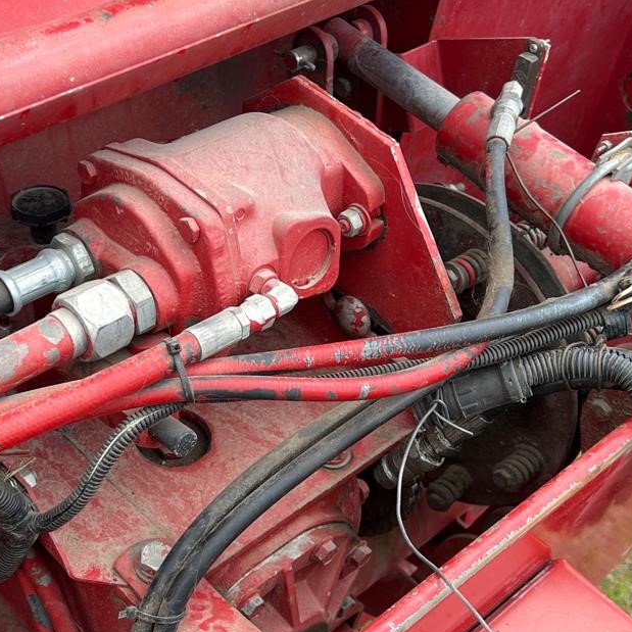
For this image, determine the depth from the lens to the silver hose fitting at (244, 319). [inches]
33.1 in.
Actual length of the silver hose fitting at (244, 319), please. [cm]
About 6.4 cm.
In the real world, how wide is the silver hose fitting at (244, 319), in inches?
Roughly 0.8 in.
